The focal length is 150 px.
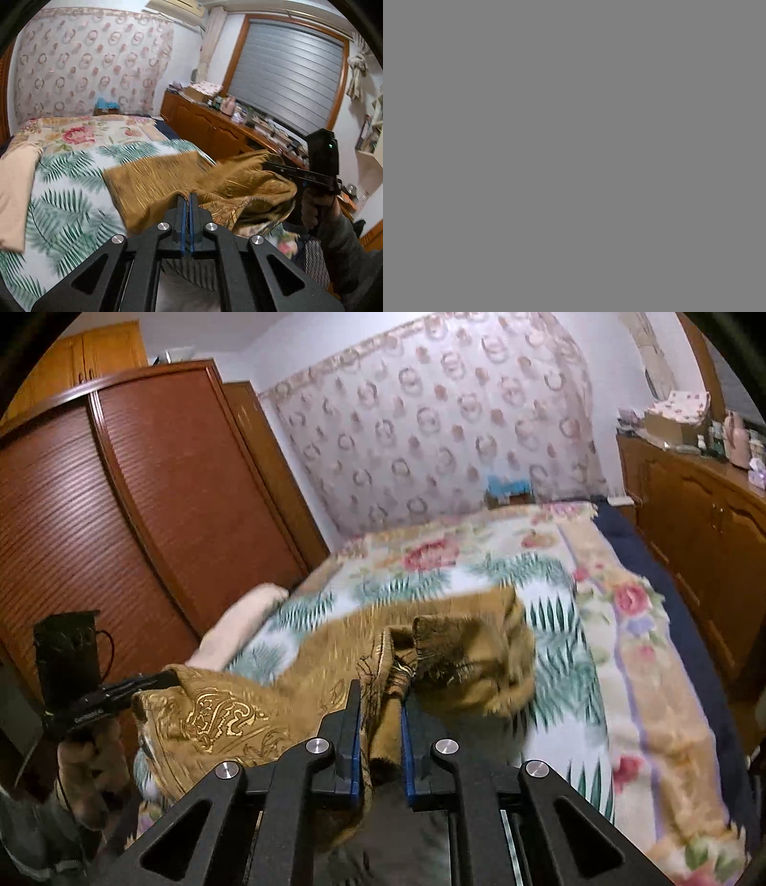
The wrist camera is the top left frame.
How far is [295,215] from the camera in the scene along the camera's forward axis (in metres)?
0.714

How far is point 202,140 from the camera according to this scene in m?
1.657

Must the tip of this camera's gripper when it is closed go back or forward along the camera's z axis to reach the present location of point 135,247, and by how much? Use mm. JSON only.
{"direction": "back", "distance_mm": 70}

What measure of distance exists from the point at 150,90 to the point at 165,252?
7.217 feet

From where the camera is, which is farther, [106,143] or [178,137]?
[178,137]

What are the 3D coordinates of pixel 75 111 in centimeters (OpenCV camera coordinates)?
(-144.1, -63.5, 140.2)

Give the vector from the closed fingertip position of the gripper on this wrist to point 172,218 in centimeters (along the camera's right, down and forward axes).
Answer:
(-0.9, -0.1, -4.5)

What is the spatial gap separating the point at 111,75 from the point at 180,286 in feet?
6.788

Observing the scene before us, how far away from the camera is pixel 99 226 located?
198 mm

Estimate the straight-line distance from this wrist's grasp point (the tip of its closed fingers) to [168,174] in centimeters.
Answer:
23.4

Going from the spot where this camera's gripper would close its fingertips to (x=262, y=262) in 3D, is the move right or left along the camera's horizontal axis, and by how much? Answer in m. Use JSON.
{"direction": "right", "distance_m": 0.032}

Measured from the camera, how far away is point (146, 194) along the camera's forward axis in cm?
28.1

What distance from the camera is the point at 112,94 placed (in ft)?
5.332

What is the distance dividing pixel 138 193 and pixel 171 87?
209.9 centimetres

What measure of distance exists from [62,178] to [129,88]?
1.874 metres

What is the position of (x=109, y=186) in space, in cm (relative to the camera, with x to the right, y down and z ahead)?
(-15.8, 5.1, 26.6)

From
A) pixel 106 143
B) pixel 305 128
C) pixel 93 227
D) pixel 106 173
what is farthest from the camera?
pixel 305 128

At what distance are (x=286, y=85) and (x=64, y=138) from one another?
2098mm

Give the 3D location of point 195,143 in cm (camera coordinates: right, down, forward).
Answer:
(9.1, -21.0, 174.6)

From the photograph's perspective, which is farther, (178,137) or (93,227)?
(178,137)

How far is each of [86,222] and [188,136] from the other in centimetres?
168.8

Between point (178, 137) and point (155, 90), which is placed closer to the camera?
point (178, 137)

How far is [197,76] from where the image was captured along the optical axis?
6.203 ft

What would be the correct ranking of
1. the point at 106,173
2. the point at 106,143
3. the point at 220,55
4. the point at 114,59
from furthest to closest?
the point at 220,55
the point at 114,59
the point at 106,143
the point at 106,173

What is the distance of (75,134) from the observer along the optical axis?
0.829 metres

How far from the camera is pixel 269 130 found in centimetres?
139.2

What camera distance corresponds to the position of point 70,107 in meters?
1.332
